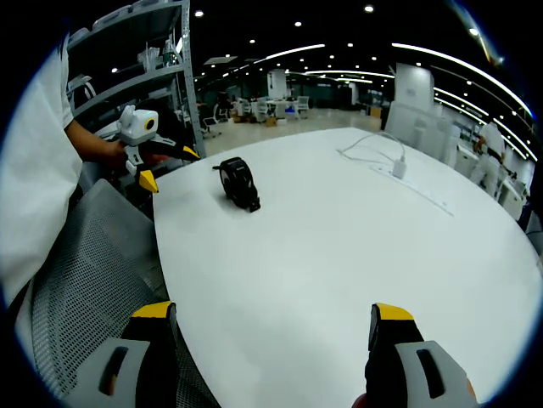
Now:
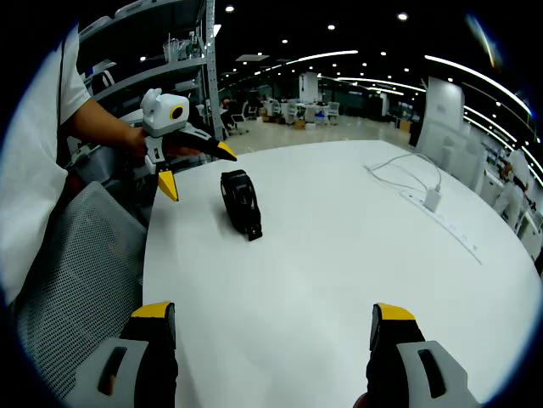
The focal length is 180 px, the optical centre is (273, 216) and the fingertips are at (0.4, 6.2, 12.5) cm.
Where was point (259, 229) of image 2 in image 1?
[258, 201]
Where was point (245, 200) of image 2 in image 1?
[245, 178]
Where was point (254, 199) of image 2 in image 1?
[251, 178]
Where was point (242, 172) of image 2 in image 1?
[238, 159]
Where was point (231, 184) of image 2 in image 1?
[231, 168]
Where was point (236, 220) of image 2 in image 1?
[237, 198]
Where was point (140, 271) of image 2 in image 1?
[151, 258]
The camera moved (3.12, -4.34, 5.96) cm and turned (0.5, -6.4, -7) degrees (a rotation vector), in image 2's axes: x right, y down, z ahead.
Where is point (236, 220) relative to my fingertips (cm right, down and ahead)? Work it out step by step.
Match in image 1: (237, 198)
Lens distortion: small
With the camera's turn undone = (237, 198) rotated by (-0.5, 6.4, 7) degrees = (260, 197)
Disparity in x = 260 − 236 = 24 px
Pixels from centre = 260 − 273 = -13 px
Depth = (focal length × move right − pixels from centre × move ahead) ÷ disparity = (180 × 3.12 − (-13) × 5.96) ÷ 24 = (561.6 − (-77.48)) ÷ 24 = 639.08 ÷ 24 = 26.6 cm
Right of the camera = (x − centre x) × depth ÷ focal length = (236 − 273) × 26.6 ÷ 180 = -5.5 cm
Down from the camera = (y − centre y) × depth ÷ focal length = (220 − 216) × 26.6 ÷ 180 = 0.6 cm
Offset = (right, down, depth) − fingertips = (-5.5, 0.6, 26.6) − (0.4, 6.2, 12.5) = (-5.9, -5.6, 14.1) cm
Is that point where the fingertips would close? no
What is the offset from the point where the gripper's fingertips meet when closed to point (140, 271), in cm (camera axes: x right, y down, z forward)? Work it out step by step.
Match in image 1: (151, 258)
Lens distortion: too large to triangulate
Depth by eye ≈ 24.4 cm
Right of the camera ≈ -23.5 cm
Down from the camera ≈ 9.7 cm
Offset = (right, down, depth) − fingertips = (-23.5, 9.7, 24.4) − (0.4, 6.2, 12.5) = (-23.9, 3.5, 11.9) cm
Is that point where the fingertips would close? no
